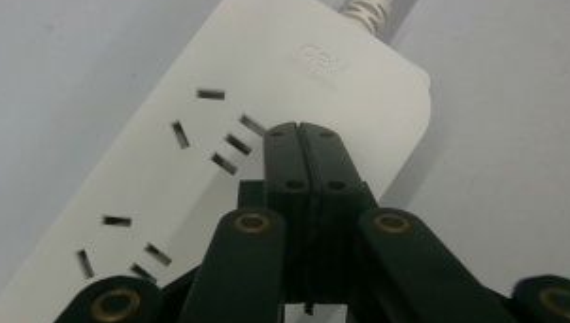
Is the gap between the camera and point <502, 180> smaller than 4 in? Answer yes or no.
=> No.
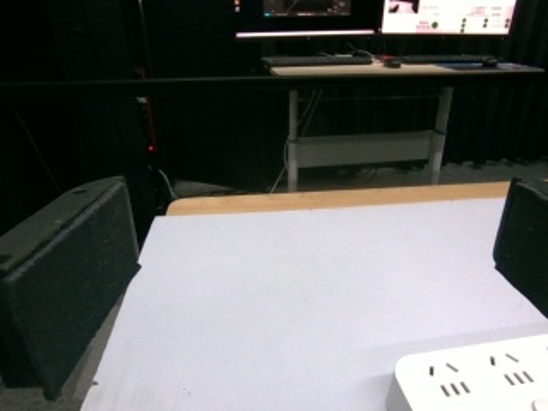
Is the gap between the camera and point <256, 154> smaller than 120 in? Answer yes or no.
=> Yes.
